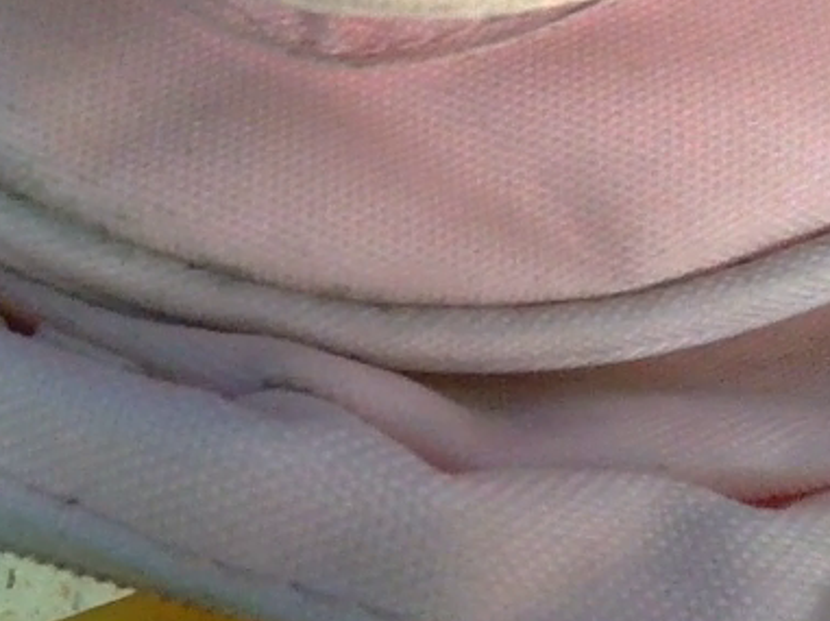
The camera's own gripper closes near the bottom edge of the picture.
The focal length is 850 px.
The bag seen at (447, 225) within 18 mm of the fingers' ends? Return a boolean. false
